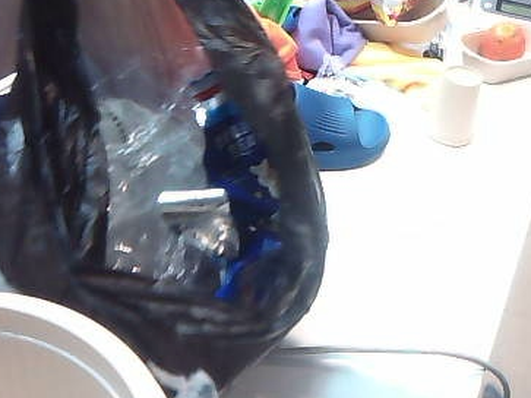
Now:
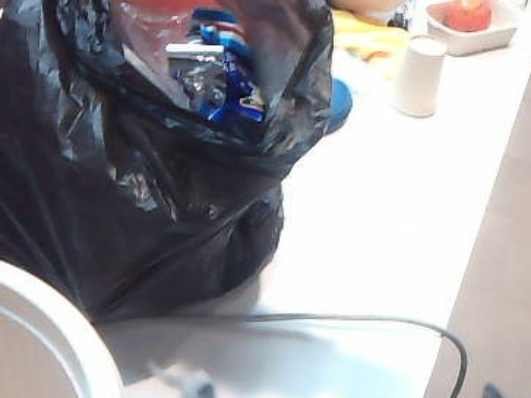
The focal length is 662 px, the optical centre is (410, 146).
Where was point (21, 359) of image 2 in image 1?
out of view
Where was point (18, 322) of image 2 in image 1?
[82, 364]
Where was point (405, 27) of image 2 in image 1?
[441, 57]
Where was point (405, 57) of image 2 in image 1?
[441, 88]
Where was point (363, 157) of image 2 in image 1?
[402, 188]
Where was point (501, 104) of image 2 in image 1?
out of view
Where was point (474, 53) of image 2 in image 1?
[510, 80]
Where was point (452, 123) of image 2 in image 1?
[489, 152]
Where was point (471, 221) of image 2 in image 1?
[510, 251]
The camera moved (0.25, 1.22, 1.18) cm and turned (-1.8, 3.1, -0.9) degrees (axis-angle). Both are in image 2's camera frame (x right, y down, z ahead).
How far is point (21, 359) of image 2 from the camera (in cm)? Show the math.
Same point in image 1: out of view, so can't triangulate
Depth ≈ 33.2 cm
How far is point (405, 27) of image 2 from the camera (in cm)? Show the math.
Same point in image 1: (441, 57)
Lens distortion: small
With the camera's turn undone = (441, 57) rotated by (1.8, -3.1, 0.9) degrees = (407, 36)
Parallax in y = 36 - 27 = 9 px, too small to triangulate
Depth ≈ 108.4 cm
